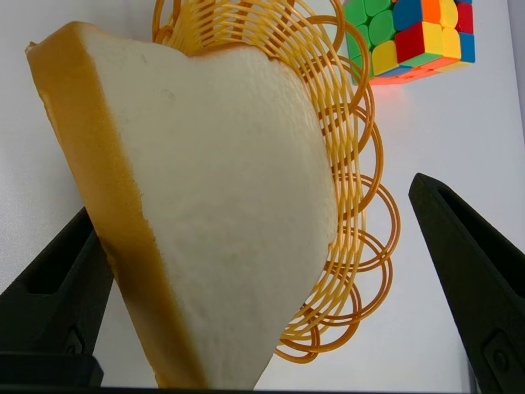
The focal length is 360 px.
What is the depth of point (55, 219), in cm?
15.8
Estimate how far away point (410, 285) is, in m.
0.283
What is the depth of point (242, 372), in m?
0.110
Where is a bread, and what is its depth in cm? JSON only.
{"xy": [190, 138], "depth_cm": 10.8}
